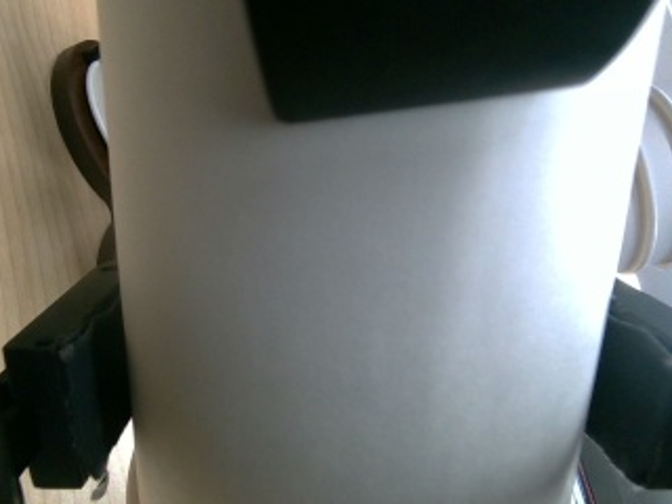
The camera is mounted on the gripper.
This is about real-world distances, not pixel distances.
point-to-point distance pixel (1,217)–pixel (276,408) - 17.0 cm.
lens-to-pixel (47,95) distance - 21.3 cm.
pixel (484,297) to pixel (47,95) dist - 24.0 cm.
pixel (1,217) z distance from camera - 16.7 cm.
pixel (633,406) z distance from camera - 7.0 cm.
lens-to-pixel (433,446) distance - 5.8 cm.
